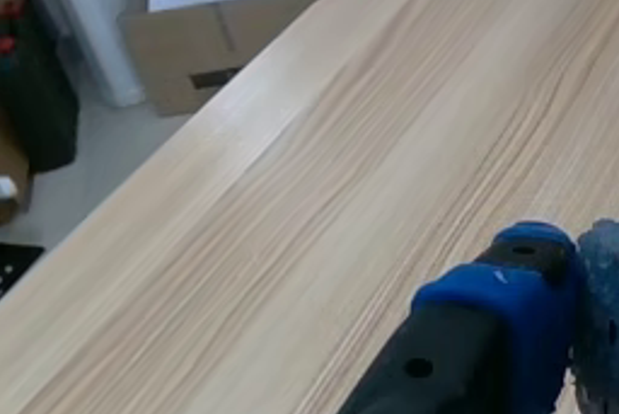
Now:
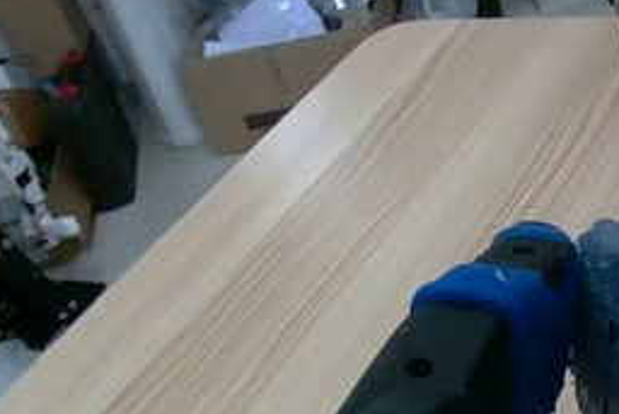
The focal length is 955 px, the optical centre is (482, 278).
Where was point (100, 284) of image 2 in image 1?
[38, 248]
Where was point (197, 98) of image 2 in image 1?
[141, 55]
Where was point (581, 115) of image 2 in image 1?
[550, 87]
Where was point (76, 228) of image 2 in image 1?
[12, 189]
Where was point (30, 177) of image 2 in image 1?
out of view
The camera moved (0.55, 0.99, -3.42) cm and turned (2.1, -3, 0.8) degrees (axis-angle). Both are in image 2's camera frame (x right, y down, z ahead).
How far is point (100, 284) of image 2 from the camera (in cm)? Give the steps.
Match in image 1: (38, 248)
Lens distortion: small
Without the rotation = (38, 248) rotated by (-2.1, 3, -0.8) degrees = (97, 289)
Parallax in y = 289 - 284 = 5 px, too small to triangulate
Depth ≈ 200.1 cm
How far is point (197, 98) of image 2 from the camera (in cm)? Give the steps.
Match in image 1: (141, 55)
Lens distortion: small
Without the rotation = (141, 55) rotated by (-2.1, 3, -0.8) degrees = (196, 99)
Parallax in x = 196 - 197 = -1 px, too small to triangulate
Depth ≈ 229.0 cm
